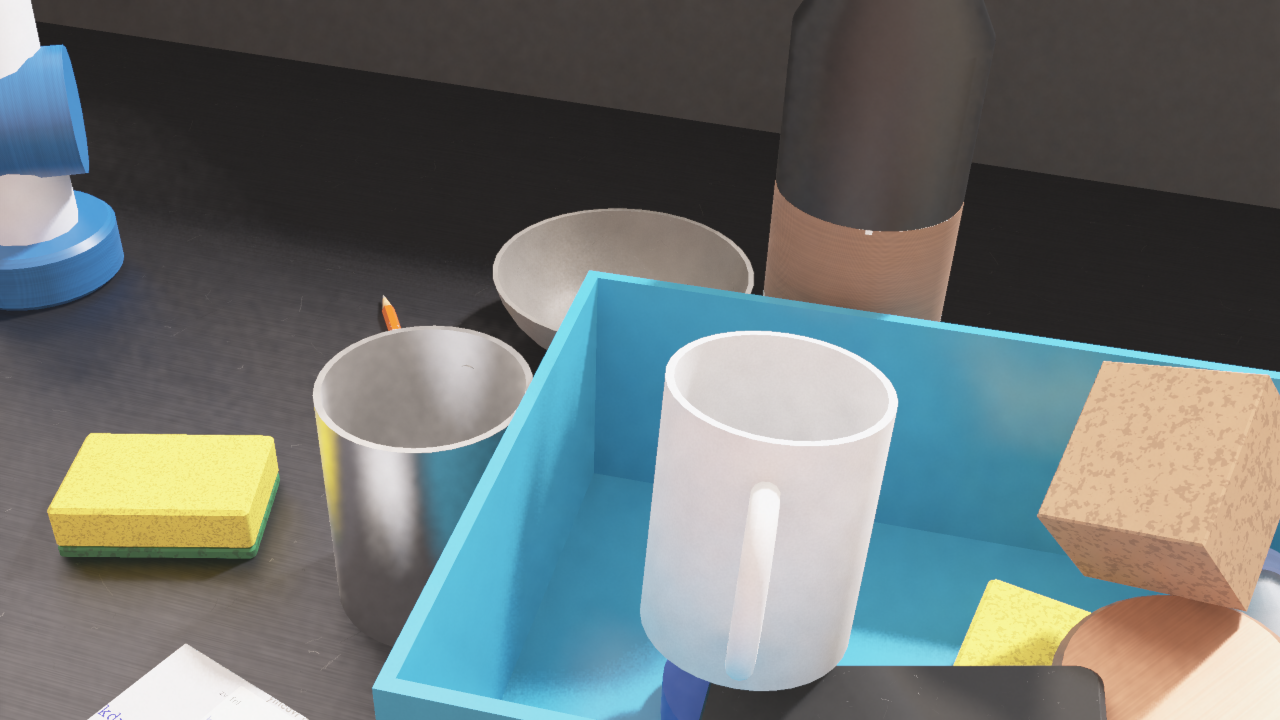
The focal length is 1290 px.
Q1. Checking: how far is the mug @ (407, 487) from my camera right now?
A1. ~511 mm

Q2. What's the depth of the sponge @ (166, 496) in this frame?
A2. ~597 mm

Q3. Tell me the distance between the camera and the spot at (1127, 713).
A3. ~440 mm

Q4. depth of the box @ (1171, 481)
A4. ~451 mm

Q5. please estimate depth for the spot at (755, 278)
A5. ~837 mm

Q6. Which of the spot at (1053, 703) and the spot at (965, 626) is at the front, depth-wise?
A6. The spot at (1053, 703)

